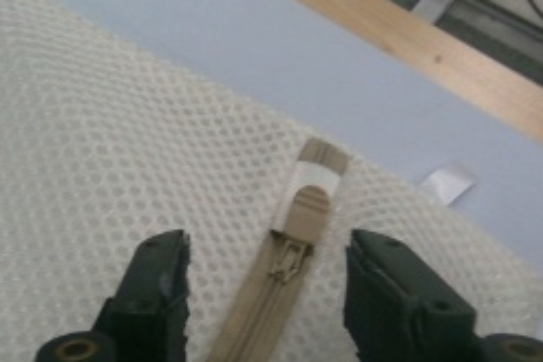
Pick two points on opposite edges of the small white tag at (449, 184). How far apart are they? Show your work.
True size: about 1.1 cm
Endpoints: (434, 169), (459, 194)
Size in the image = sqrt((459 - 434)^2 + (194 - 169)^2) = 35 px
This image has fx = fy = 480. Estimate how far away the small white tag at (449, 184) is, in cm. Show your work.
Distance from the camera = focal length * true size / size in the image = 480 * 1.1 / 35 = 15.1 cm
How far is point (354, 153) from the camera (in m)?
0.143
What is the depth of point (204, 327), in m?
0.103
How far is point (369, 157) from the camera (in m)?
0.152
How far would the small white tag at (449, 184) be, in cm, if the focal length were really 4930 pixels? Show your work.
Distance from the camera = focal length * true size / size in the image = 4930 * 1.1 / 35 = 154.9 cm
